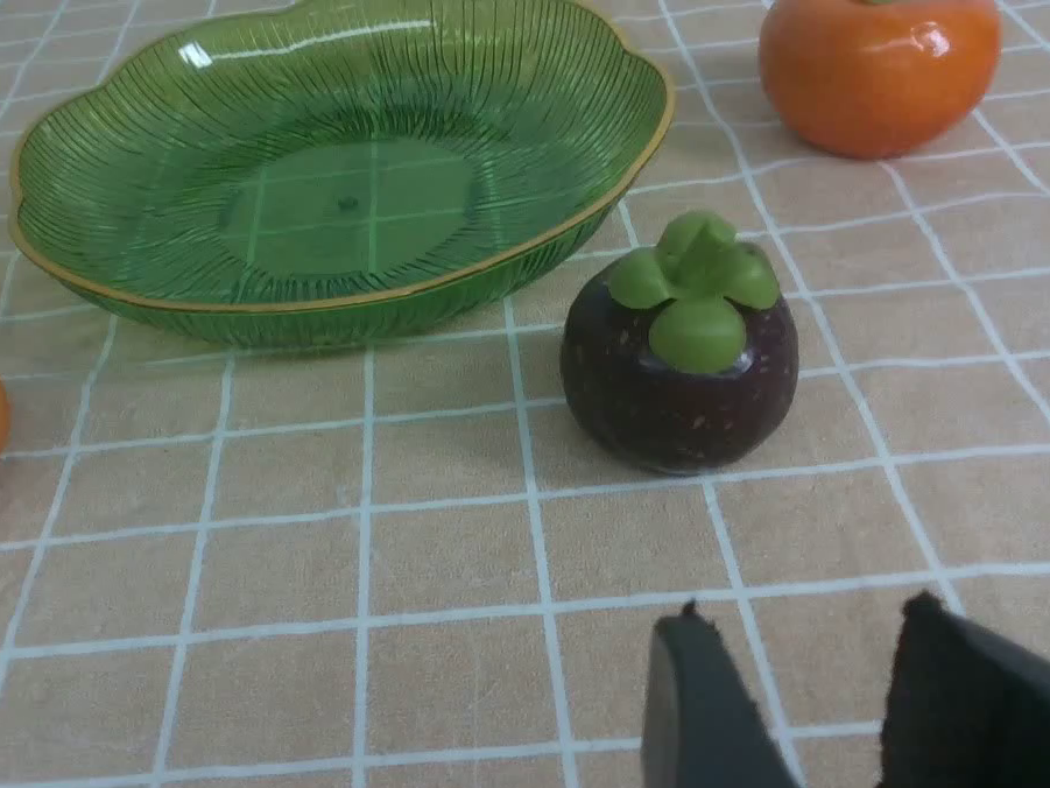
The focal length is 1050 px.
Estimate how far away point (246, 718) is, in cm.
26.0
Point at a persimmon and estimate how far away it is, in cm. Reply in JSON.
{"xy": [874, 65], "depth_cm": 36.5}
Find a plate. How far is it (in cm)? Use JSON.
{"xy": [336, 164], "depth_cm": 45.4}
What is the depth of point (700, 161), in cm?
41.6
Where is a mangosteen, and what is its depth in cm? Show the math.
Position in the image: (682, 339)
Endpoints: (582, 426), (779, 289)
Span in pixels = sqrt((779 - 582)**2 + (426 - 289)**2) = 240 px
Physical span ~ 6.2 cm
Distance from the camera = focal length * physical span / span in pixels = 1050 * 6.2 / 240 = 27.1 cm
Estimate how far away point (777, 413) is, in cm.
27.7
